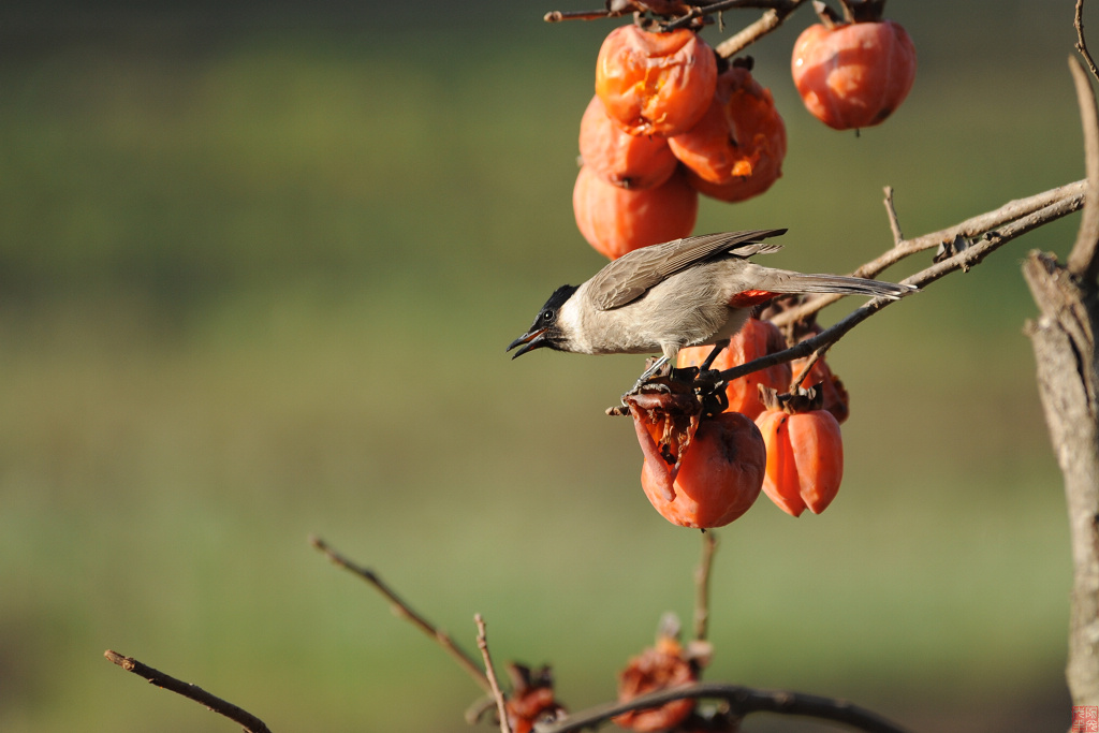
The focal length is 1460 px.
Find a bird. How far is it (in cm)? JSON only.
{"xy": [678, 298], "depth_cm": 73.8}
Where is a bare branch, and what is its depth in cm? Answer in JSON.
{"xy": [918, 279], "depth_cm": 58.9}
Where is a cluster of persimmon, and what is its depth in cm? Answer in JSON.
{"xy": [742, 434], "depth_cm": 62.1}
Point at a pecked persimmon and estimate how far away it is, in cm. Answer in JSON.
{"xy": [734, 141], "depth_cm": 70.0}
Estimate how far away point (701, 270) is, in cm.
74.7
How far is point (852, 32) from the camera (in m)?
0.715
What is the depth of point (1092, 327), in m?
0.484
